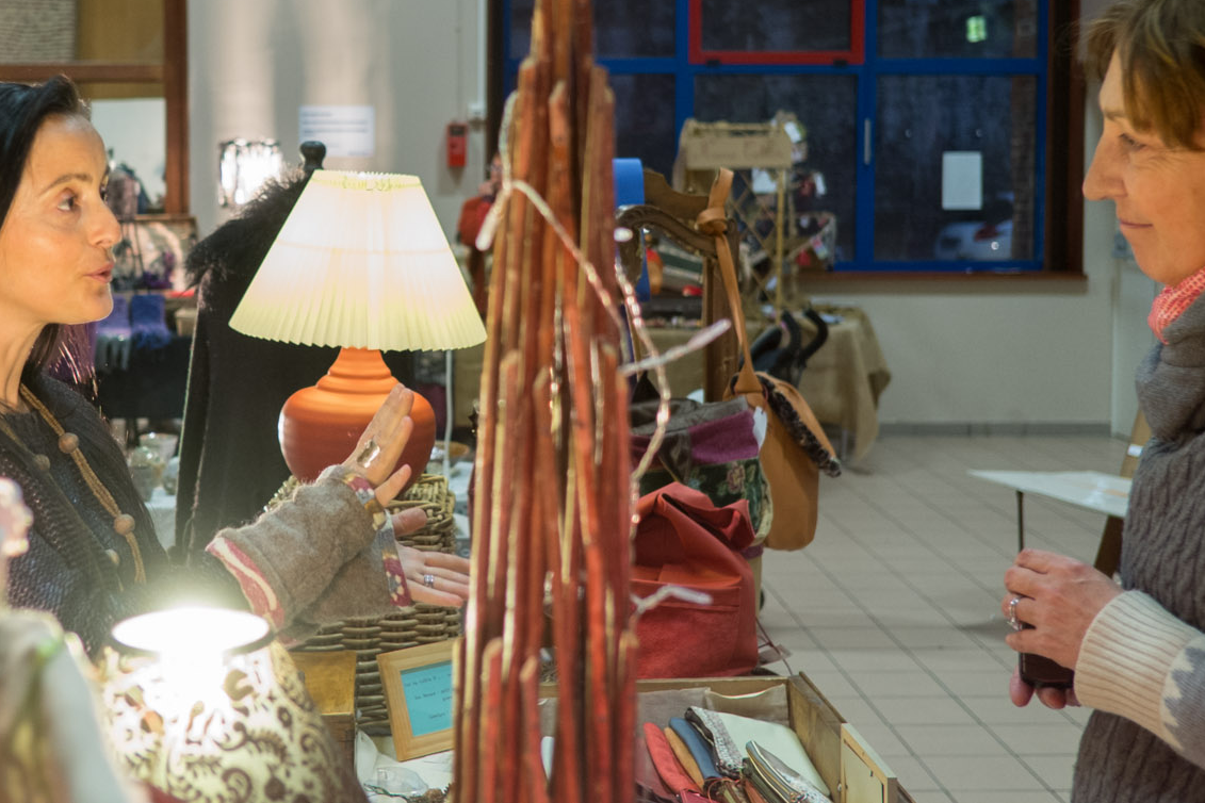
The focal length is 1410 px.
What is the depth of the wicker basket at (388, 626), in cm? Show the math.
Endpoints: (288, 477), (385, 734)
True size ≈ 39.7 cm
Apparent size = sqrt((385 - 288)^2 + (734 - 477)^2) = 275 px
Depth = focal length * true size / apparent size = 1410 * 39.7 / 275 = 203.6 cm
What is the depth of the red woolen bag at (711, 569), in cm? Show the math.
Endpoints: (687, 485), (693, 678)
True size ≈ 25.2 cm
Apparent size = sqrt((693 - 687)^2 + (678 - 485)^2) = 193 px
Depth = focal length * true size / apparent size = 1410 * 25.2 / 193 = 184.1 cm
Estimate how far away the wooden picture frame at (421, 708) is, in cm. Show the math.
Endpoints: (417, 645), (417, 757)
True size ≈ 13.5 cm
Apparent size = 757 - 645 = 112 px
Depth = focal length * true size / apparent size = 1410 * 13.5 / 112 = 170.0 cm
